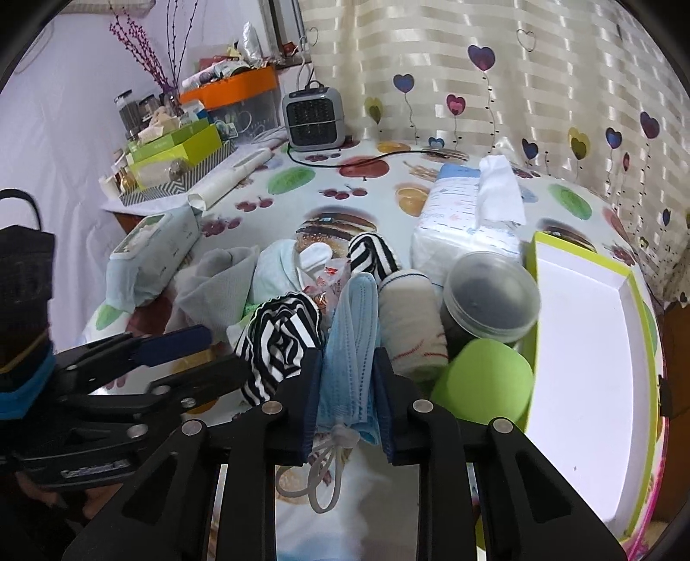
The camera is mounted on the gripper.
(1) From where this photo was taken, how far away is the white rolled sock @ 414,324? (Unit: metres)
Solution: 0.161
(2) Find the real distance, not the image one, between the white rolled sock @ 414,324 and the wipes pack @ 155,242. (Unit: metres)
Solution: 0.296
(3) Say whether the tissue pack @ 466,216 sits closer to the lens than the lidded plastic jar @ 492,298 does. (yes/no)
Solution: no
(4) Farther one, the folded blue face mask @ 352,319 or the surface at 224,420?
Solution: surface at 224,420
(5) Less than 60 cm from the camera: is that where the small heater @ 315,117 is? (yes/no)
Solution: yes
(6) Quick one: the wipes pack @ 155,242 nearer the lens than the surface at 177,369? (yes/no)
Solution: no
